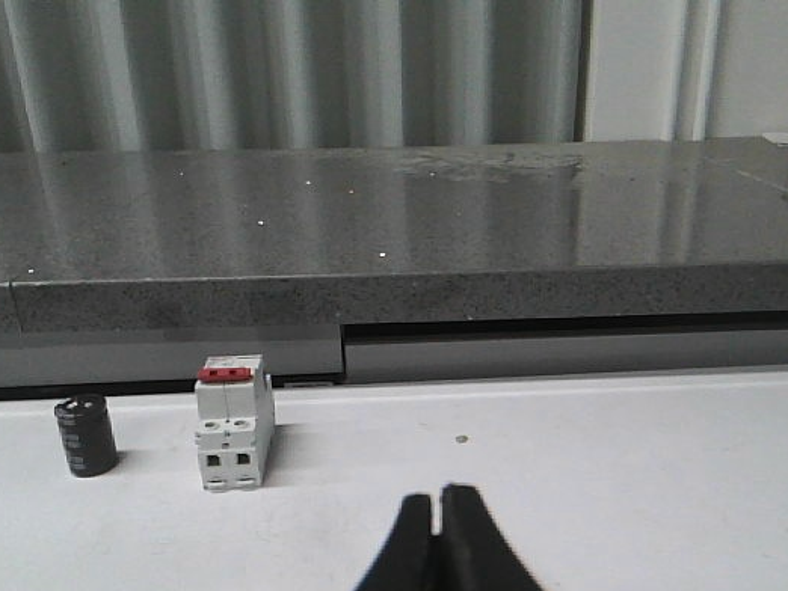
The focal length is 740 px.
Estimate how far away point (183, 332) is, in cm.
57.2
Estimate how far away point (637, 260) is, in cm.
57.3
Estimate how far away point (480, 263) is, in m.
0.573
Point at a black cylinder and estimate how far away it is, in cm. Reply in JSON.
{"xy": [82, 418], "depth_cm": 46.7}
